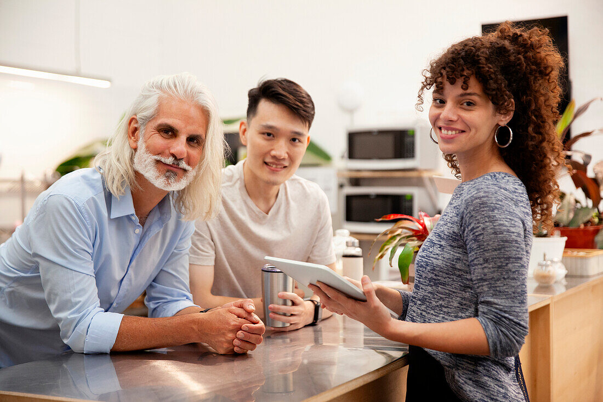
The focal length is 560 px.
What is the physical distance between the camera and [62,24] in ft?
16.1

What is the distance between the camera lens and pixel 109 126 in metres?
5.25

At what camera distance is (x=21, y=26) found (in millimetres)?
4777

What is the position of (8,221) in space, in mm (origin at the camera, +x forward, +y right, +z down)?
(4570, -2377, 165)

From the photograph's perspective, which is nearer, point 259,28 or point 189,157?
point 189,157

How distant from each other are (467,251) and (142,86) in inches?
37.5

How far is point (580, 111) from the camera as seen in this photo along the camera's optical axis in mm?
2658

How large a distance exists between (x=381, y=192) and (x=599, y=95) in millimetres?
1571

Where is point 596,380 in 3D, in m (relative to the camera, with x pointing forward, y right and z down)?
(2.26, 1.18, 0.72)

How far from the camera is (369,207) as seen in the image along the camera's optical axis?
163 inches

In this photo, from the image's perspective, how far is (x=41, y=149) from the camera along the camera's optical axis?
4793 mm

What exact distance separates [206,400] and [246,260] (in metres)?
1.04

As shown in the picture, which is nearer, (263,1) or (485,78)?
(485,78)

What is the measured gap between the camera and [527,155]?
1115 mm

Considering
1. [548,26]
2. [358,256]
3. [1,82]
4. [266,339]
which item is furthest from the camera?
[1,82]

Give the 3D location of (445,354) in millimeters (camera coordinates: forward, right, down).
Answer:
(1088, 278, 296)

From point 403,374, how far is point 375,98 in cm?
352

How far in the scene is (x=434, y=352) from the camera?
3.63 ft

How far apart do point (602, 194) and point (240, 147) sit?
268 cm

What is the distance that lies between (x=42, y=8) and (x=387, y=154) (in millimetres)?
3243

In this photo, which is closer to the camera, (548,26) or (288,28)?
(548,26)

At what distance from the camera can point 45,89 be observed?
482 cm

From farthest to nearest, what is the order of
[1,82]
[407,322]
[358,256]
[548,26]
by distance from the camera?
[1,82] > [548,26] > [358,256] > [407,322]
